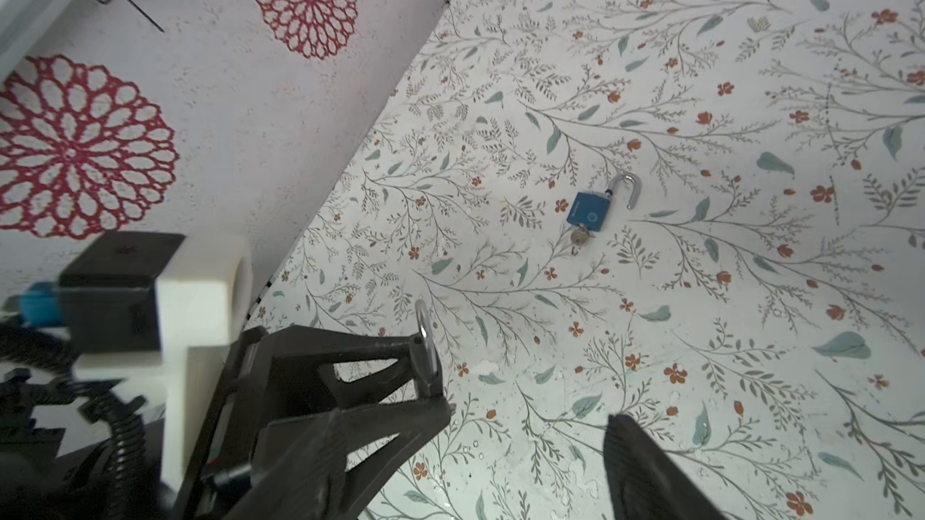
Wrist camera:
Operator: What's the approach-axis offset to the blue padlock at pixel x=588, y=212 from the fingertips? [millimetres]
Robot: 307 mm
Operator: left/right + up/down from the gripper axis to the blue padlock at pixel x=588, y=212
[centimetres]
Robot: right 12.7 cm; down 8.4 cm
